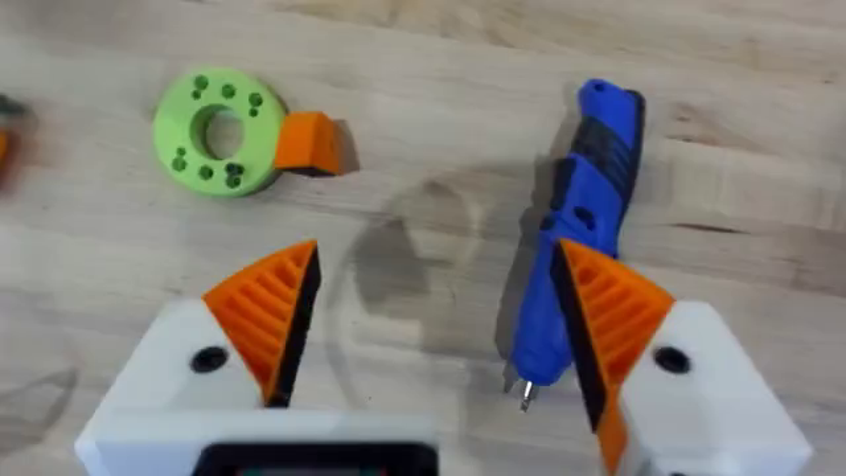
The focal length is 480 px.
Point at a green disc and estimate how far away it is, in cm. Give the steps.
Position in the image: (209, 91)
Opposite edges: (206, 193), (227, 70)
Size in the image = sqrt((227 - 206)^2 + (193 - 70)^2) = 125 px
Real size: about 8.4 cm
Depth = focal length * real size / size in the image = 480 * 8.4 / 125 = 32.3 cm
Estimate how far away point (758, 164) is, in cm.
34.2
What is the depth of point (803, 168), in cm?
34.2
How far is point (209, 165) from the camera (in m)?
0.33
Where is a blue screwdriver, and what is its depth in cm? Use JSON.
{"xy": [598, 169], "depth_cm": 30.6}
